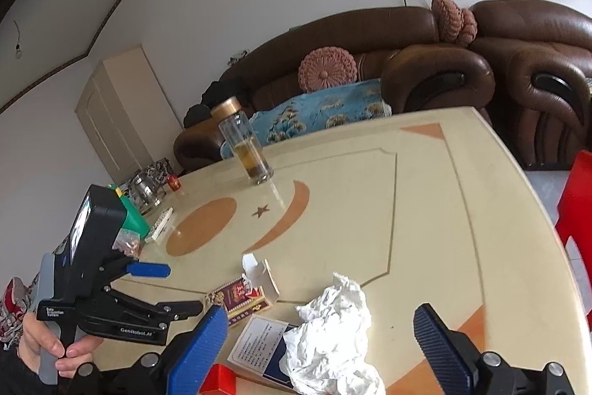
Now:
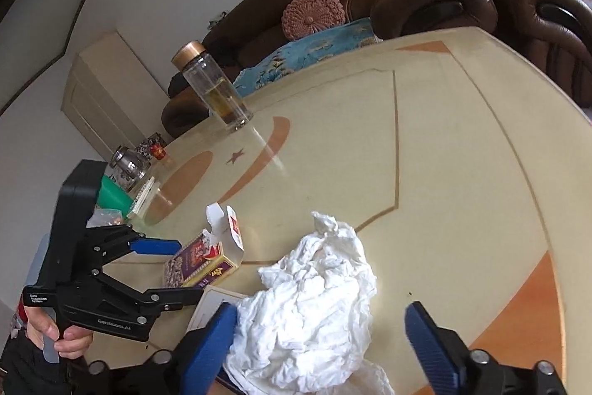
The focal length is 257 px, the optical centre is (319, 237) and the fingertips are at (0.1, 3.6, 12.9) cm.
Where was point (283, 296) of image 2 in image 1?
[317, 325]
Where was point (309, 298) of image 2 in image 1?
[331, 326]
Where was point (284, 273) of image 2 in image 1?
[314, 311]
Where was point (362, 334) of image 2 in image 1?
[362, 348]
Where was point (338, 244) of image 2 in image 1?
[349, 294]
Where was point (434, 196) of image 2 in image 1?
[413, 267]
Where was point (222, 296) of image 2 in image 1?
[267, 322]
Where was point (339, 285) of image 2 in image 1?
[349, 319]
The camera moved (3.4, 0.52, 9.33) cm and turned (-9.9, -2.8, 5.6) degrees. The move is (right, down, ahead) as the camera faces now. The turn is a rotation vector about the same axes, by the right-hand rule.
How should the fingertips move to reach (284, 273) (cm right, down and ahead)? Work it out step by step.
In image 1: (314, 311)
Lens distortion: small
Without the rotation = (314, 311) rotated by (9.9, 2.8, -5.6) degrees = (331, 264)
Parallax in x = 331 - 284 = 47 px
Pixels from centre = 331 - 319 = 12 px
Depth = (focal length · move right - pixels from centre · move ahead) / parallax = (257 · 3.4 - 12 · 9.33) / 47 = (873.8 - 111.96) / 47 = 761.84 / 47 = 16.2 cm
Right of the camera = (x - centre x) · depth / focal length = (284 - 319) · 16.2 / 257 = -2.2 cm
Down from the camera = (y - centre y) · depth / focal length = (273 - 237) · 16.2 / 257 = 2.3 cm
Offset = (right, down, depth) - fingertips = (-2.2, 2.3, 16.2) - (0.1, 3.6, 12.9) = (-2.3, -1.3, 3.3) cm
Between the fingers? no
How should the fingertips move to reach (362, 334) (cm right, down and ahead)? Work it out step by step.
In image 1: (362, 348)
Lens distortion: too large to triangulate
Estimated depth ≈ 11.9 cm
Right of the camera ≈ 2.1 cm
Down from the camera ≈ 4.8 cm
Offset = (right, down, depth) - fingertips = (2.1, 4.8, 11.9) - (0.1, 3.6, 12.9) = (2.0, 1.2, -1.0) cm
Between the fingers? maybe
